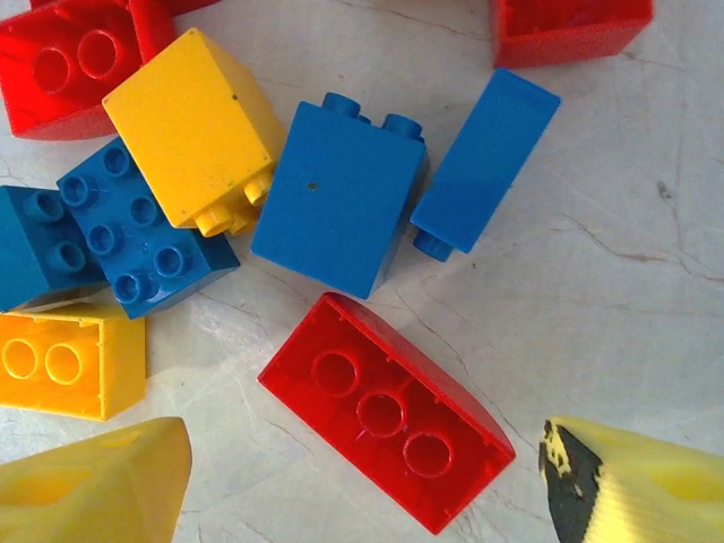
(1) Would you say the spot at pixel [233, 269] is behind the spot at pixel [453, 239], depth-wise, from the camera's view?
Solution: yes
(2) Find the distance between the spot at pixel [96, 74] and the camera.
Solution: 12.4 centimetres
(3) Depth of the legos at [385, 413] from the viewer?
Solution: 11.9 centimetres
